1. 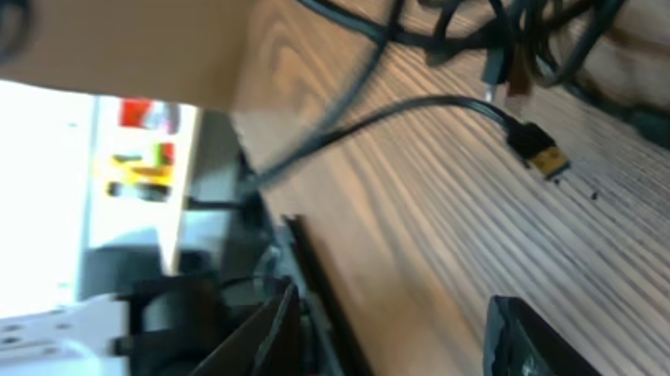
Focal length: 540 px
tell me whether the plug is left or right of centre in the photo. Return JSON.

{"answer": "right"}

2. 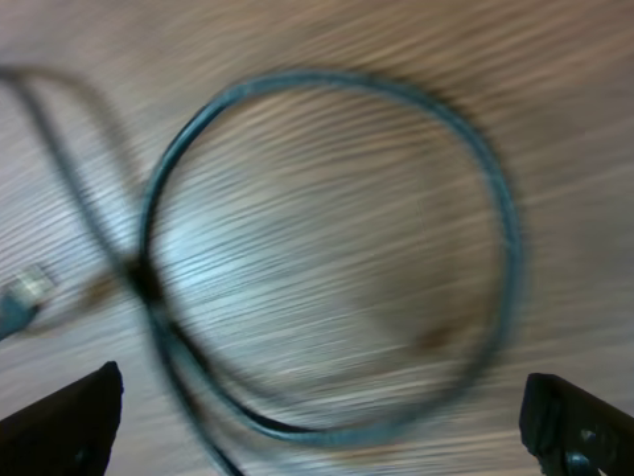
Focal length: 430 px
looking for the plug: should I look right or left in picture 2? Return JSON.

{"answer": "left"}

